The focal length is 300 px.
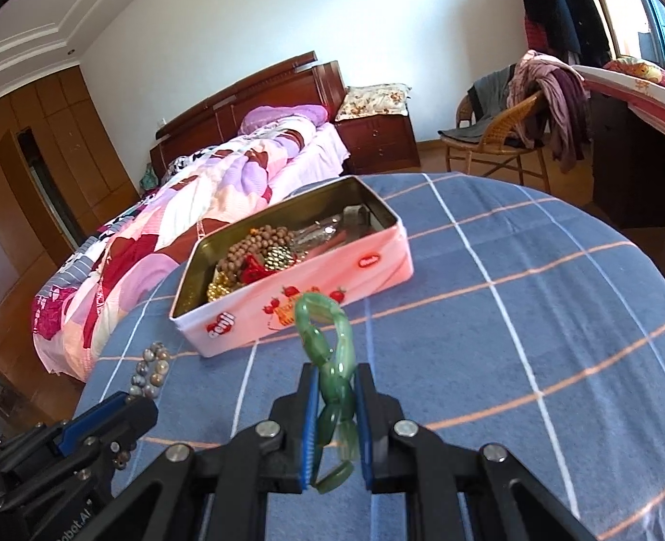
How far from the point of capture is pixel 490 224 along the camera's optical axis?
0.771 ft

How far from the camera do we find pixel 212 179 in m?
0.91

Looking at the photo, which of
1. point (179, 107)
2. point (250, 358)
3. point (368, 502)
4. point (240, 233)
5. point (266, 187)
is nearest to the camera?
point (368, 502)

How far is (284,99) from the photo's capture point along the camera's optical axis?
199.3 cm

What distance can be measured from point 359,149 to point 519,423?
2128 millimetres

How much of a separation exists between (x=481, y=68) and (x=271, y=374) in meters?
2.56

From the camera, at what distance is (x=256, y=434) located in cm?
7.0

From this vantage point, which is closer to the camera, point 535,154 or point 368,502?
point 368,502

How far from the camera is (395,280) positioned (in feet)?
0.73

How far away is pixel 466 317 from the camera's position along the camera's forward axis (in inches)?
6.88

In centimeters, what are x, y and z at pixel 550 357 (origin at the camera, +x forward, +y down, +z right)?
(12.8, 4.6, 12.4)

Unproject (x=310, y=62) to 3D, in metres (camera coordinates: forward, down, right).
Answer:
(1.878, -1.627, -0.169)

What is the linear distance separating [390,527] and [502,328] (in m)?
0.13

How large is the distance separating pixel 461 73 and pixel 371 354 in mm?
2472

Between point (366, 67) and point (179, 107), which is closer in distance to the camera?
point (366, 67)

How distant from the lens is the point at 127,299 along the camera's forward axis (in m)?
0.55

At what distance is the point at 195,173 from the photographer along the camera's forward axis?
4.296 ft

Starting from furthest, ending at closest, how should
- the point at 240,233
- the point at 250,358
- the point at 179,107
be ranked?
the point at 179,107 → the point at 240,233 → the point at 250,358

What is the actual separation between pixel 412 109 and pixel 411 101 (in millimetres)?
71

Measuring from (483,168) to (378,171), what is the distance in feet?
3.20

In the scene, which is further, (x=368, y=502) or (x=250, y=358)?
(x=250, y=358)

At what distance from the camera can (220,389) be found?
0.638ft

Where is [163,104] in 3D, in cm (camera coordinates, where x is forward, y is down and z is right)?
(227.1, -172.2, -168.5)
